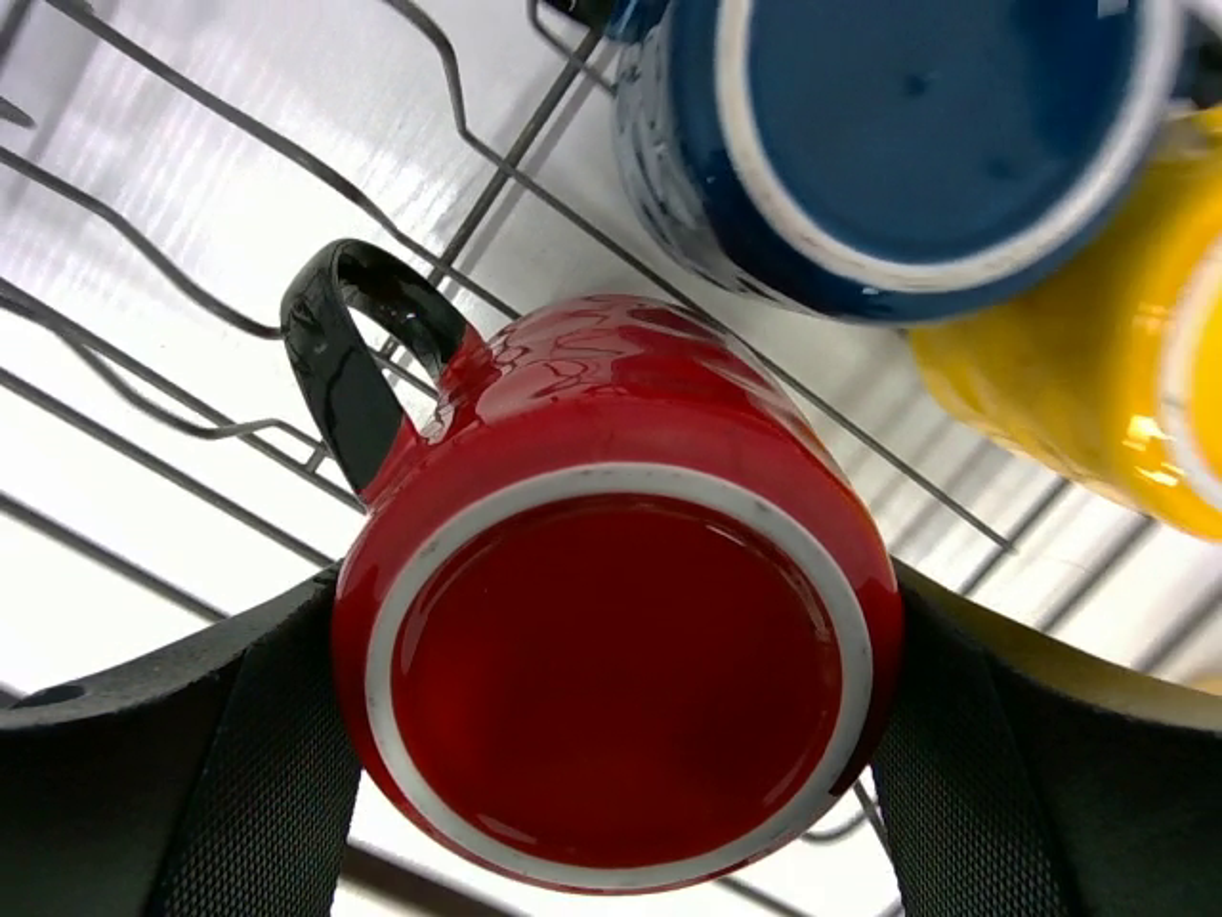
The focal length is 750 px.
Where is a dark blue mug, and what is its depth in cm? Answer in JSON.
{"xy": [863, 161], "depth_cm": 11.6}
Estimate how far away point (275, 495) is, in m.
0.232
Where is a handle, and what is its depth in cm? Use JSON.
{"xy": [350, 400], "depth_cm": 11.1}
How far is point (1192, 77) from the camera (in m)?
0.130
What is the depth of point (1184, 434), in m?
0.134
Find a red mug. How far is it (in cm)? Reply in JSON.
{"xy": [617, 631], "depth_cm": 10.1}
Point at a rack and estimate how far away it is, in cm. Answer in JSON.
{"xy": [961, 507], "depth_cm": 25.2}
